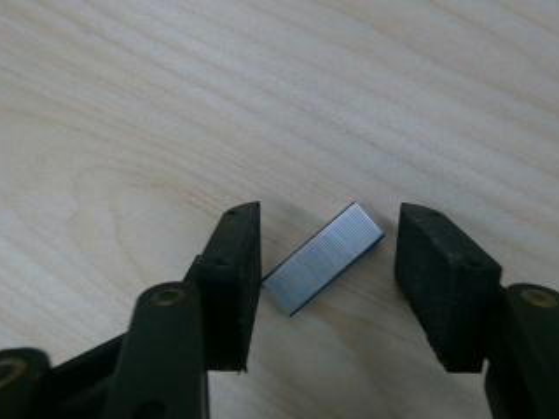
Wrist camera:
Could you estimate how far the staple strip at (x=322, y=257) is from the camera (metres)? That's 0.102 metres.
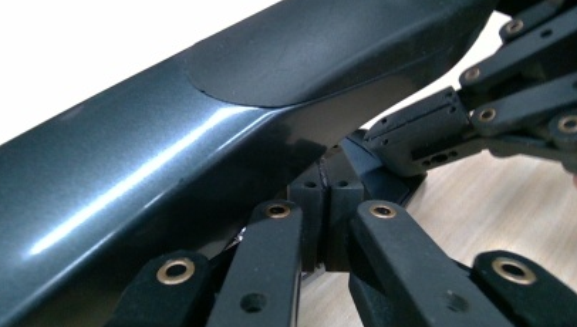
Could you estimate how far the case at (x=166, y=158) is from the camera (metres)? That's 0.070 metres.
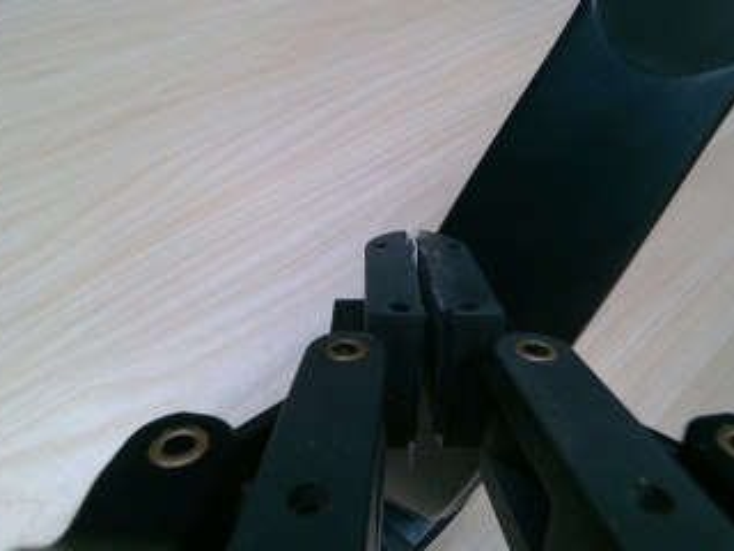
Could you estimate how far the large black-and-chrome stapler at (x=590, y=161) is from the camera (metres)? That's 0.097 metres.
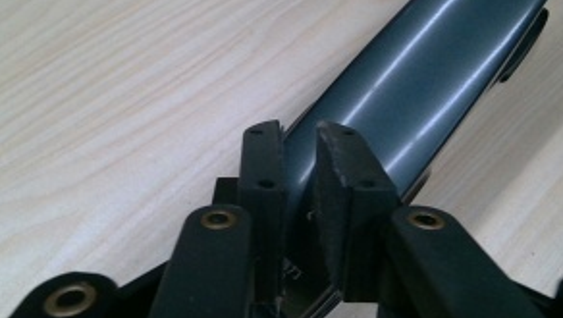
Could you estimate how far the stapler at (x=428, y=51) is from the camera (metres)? That's 0.149 metres.
